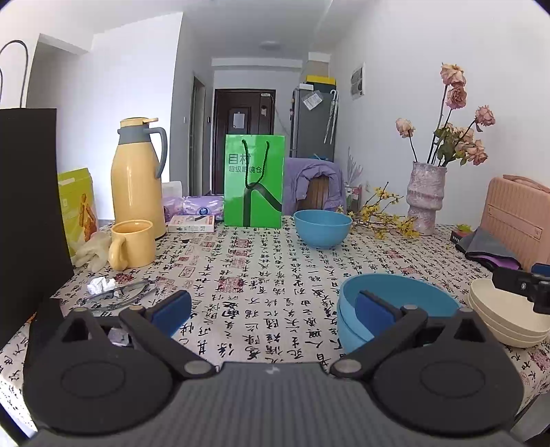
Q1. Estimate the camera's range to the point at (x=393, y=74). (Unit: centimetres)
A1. 148.9 cm

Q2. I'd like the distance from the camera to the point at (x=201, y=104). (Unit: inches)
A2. 152.1 in

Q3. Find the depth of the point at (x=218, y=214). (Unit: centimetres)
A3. 77.5 cm

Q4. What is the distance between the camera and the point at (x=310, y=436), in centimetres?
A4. 3.7 cm

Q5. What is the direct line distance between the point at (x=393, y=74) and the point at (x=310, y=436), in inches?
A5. 80.9 in

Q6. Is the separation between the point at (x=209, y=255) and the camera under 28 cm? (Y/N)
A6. N

